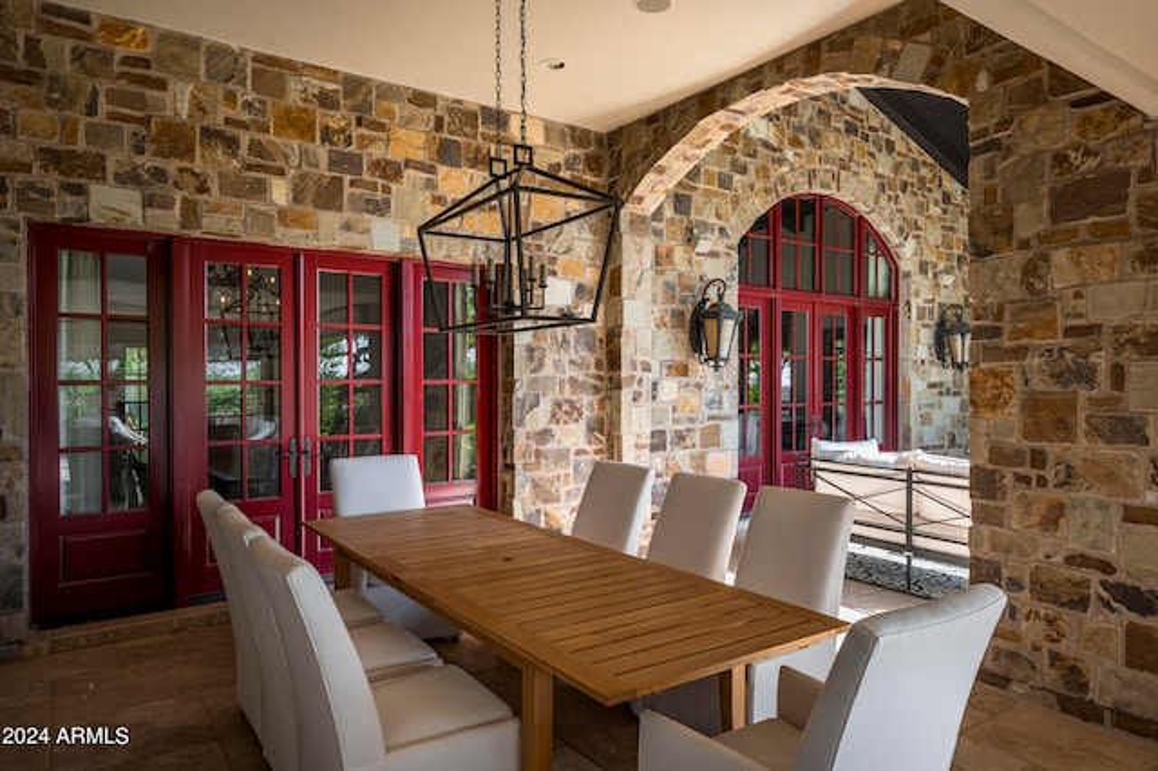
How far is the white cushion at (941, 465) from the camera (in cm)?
439.5
